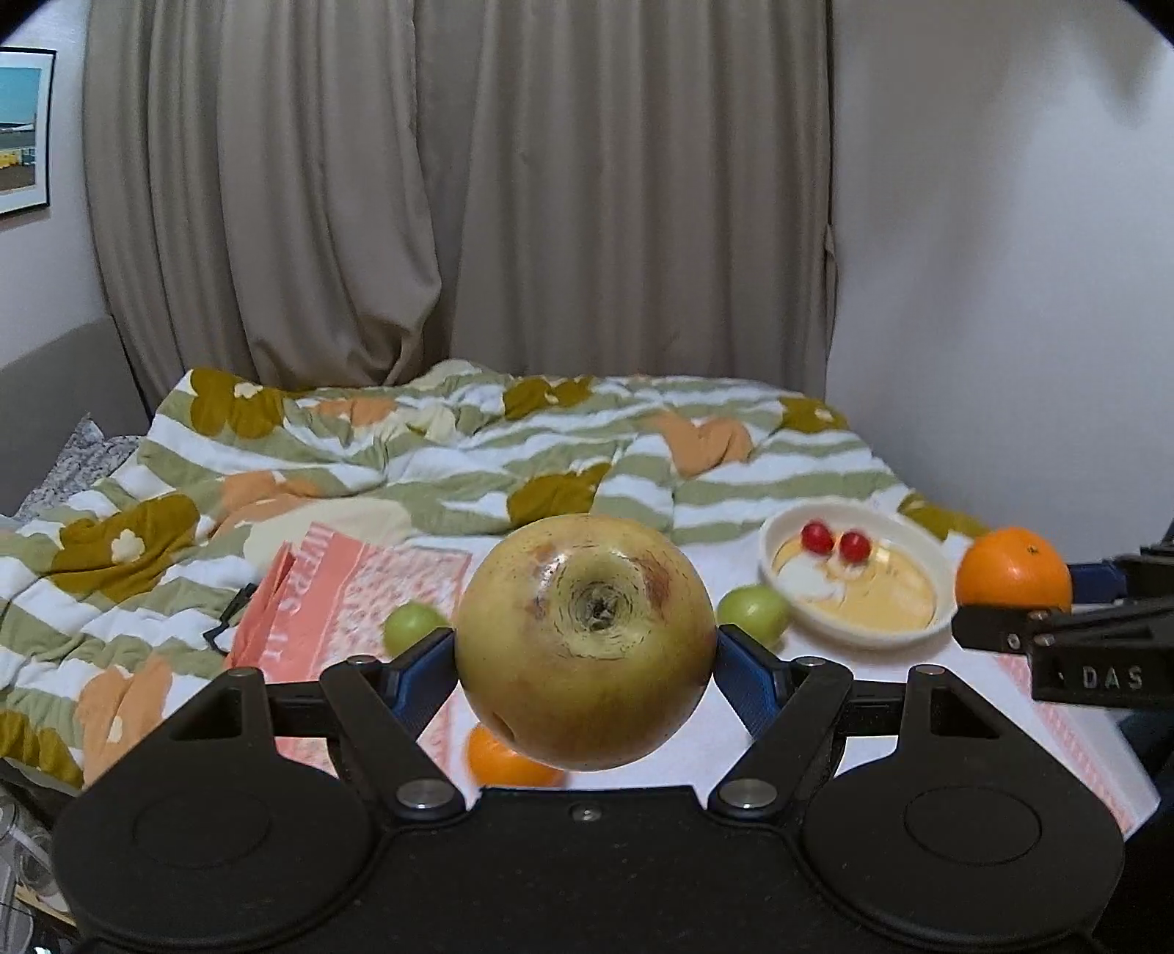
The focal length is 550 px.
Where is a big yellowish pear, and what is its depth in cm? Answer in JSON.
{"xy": [585, 642], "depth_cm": 11.7}
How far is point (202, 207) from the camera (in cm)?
103.1
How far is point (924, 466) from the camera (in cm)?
108.5
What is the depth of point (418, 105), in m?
1.069
